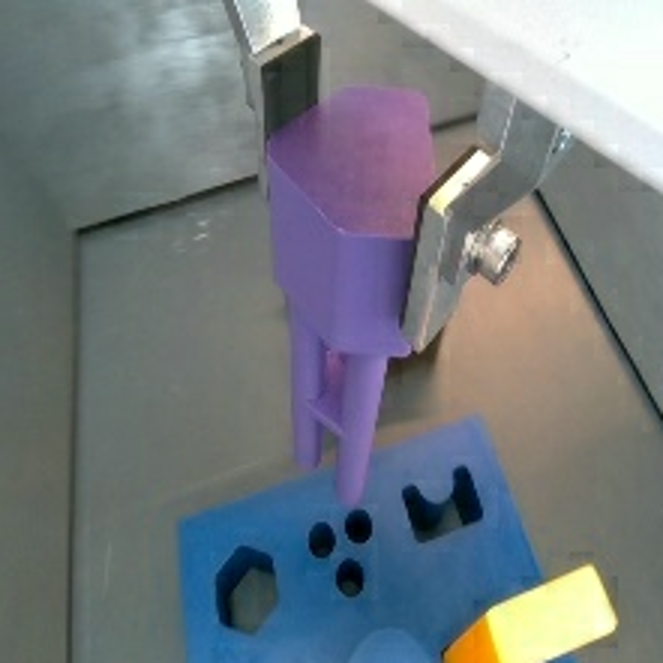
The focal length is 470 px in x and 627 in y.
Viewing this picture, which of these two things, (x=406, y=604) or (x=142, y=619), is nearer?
(x=406, y=604)

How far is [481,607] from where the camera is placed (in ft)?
0.98

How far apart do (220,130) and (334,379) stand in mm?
362

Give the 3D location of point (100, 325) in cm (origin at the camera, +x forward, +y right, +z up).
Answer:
(45.6, -22.8, 0.4)

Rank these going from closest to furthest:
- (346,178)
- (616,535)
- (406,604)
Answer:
(346,178), (406,604), (616,535)

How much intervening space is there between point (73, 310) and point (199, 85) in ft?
0.72

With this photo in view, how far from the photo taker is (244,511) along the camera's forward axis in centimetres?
32.6

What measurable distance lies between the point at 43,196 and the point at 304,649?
1.415ft

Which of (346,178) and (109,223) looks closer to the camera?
(346,178)

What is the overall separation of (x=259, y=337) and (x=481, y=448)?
0.21 metres

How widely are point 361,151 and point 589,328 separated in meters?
0.38

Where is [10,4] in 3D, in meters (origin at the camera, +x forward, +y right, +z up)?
(0.463, -0.323, 0.247)

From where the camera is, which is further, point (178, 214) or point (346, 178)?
point (178, 214)

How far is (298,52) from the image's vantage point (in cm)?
14.3

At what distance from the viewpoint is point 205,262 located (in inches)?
19.23

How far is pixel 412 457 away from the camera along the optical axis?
1.124 ft

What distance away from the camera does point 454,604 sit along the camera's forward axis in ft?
0.98

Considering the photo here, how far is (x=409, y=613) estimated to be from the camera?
0.30 metres

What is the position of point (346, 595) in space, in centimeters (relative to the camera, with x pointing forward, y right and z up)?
(33.5, 1.1, -14.2)

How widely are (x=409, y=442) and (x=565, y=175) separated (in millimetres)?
308

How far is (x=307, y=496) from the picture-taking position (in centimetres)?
33.0

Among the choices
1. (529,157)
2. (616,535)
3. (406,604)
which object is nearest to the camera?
(529,157)

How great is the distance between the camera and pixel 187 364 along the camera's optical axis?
43.6 centimetres
